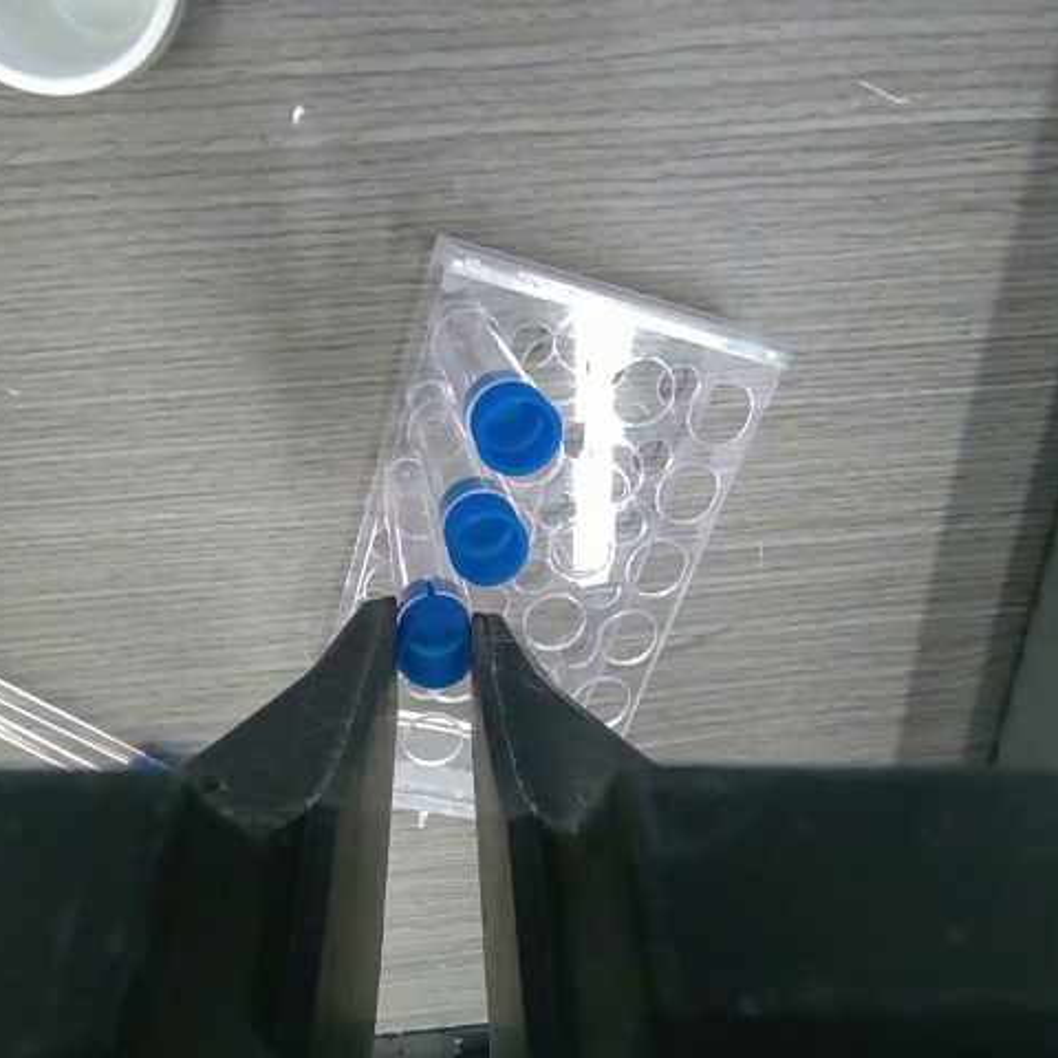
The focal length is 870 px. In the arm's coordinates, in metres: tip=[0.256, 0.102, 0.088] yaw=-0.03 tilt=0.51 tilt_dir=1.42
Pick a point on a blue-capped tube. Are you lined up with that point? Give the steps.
Blue-capped tube: at (435, 644)
Where the gripper would land: (432, 632)
Offset right in the image ≈ 0.000 m
Offset up in the image ≈ 0.006 m
Image right, in the arm's axes = (cos(yaw), sin(yaw)) = (cos(-0.03), sin(-0.03)) = (1.000, -0.030)
Image up, in the arm's axes = (-sin(yaw), cos(yaw)) = (0.030, 1.000)
Move = offset right × image right + offset up × image up = 0.000 × (1.000, -0.030) + 0.006 × (0.030, 1.000) = (0.000, 0.006) m
Target = tip + move = (0.256, 0.102) + (0.000, 0.006) = (0.256, 0.108) m
Length of the move = √(0.000² + 0.006²) = 0.006 m
Lined up (within 0.02 m)? 0.006 < 0.02, so yes
